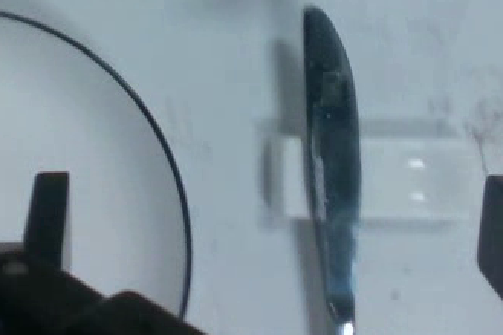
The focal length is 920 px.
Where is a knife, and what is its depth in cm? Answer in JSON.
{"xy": [334, 170], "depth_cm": 33.8}
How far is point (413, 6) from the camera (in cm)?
36.3
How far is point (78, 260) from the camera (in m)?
0.353
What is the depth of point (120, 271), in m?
0.352
